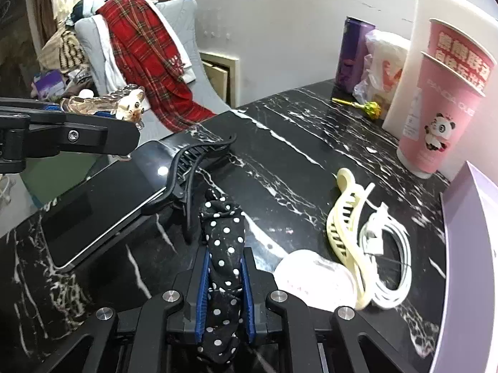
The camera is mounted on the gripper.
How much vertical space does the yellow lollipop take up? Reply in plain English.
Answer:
It stands 2.4 centimetres high.
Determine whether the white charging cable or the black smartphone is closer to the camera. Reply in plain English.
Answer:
That's the white charging cable.
